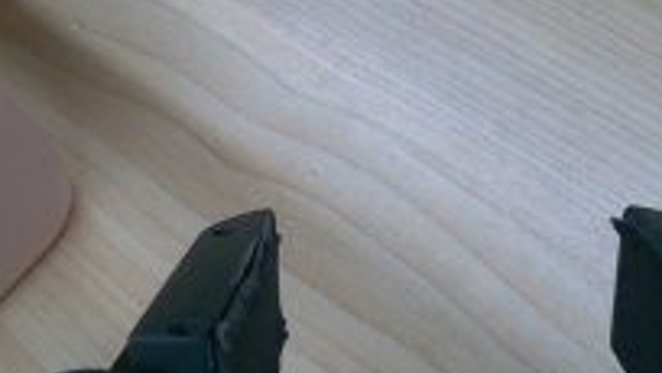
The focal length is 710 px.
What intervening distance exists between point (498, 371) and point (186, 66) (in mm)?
123

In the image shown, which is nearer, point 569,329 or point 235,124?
point 569,329

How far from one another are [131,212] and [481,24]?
110 mm

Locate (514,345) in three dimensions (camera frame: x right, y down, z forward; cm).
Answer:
(4.3, 3.8, 16.2)

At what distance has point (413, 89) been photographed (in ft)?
0.64

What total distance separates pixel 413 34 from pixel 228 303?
13.9cm

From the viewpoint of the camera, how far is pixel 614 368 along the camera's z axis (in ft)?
0.51

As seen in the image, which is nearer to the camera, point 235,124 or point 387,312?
point 387,312

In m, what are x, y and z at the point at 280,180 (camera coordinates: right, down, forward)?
(-0.013, -0.002, 0.190)

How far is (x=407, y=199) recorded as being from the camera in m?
0.18

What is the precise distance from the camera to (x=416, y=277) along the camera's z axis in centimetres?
17.3

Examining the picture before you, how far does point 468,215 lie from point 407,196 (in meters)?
0.02

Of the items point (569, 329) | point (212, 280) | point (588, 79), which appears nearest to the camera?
point (212, 280)

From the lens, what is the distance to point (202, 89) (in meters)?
0.21

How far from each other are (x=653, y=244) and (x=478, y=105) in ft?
0.34

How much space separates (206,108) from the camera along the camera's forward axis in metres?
0.20

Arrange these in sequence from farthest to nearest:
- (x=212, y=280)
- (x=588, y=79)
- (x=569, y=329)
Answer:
(x=588, y=79) > (x=569, y=329) > (x=212, y=280)

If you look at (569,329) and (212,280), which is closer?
(212,280)

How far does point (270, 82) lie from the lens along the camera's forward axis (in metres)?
0.20

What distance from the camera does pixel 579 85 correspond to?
186 millimetres

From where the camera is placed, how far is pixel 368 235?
0.18 metres

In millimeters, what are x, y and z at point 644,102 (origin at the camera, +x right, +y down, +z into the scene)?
(83, -22, 180)

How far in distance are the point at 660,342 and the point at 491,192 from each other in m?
0.10
